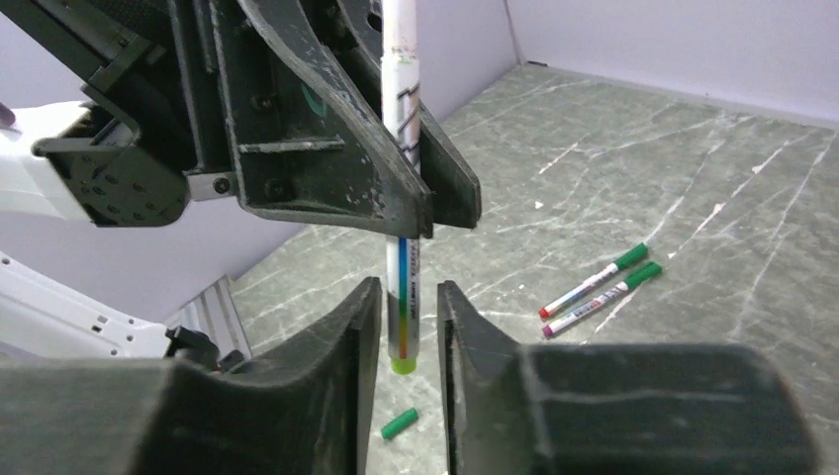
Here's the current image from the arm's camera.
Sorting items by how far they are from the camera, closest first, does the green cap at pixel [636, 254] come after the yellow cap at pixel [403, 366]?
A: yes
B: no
A: yes
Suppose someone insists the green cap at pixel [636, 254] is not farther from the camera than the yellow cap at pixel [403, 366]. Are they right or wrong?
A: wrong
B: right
A: wrong
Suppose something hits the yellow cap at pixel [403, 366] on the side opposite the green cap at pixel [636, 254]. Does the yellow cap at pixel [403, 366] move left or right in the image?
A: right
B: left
A: right
